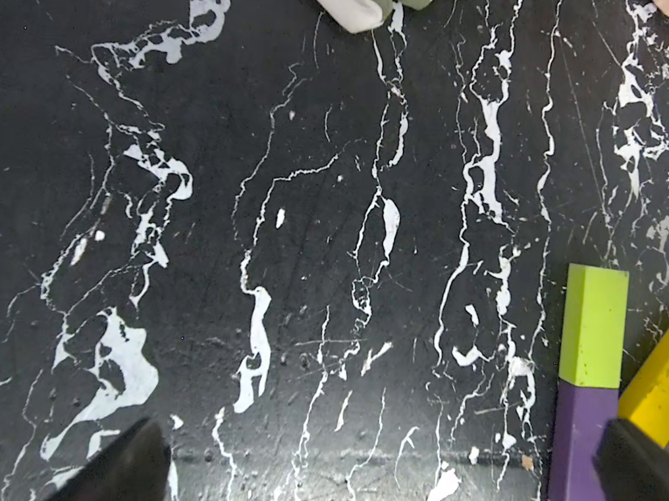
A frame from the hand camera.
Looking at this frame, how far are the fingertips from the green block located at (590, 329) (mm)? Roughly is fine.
181
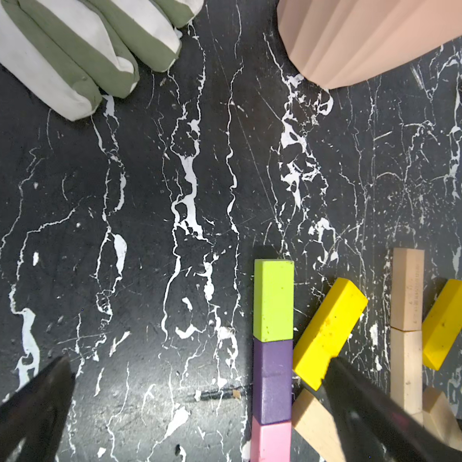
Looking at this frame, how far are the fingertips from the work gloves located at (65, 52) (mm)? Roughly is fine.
204
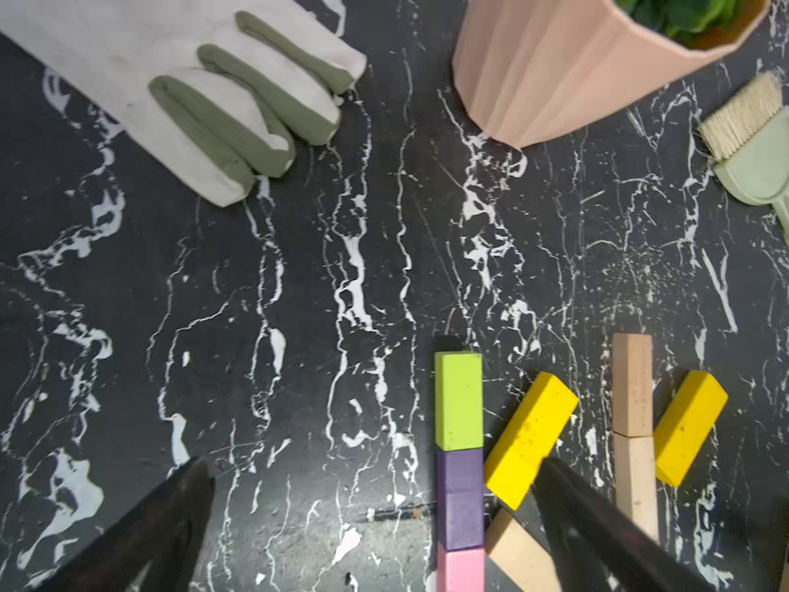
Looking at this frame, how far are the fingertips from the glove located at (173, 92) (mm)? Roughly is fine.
234
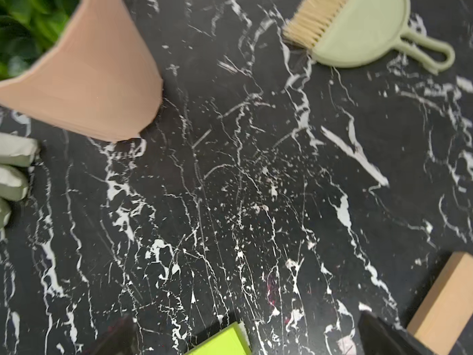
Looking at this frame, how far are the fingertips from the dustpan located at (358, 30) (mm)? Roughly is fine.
275
